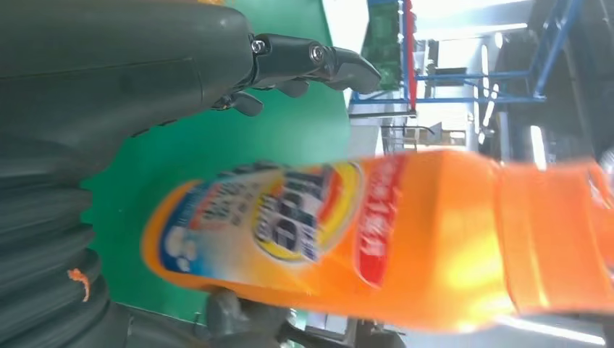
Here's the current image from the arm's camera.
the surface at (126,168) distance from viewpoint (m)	0.321
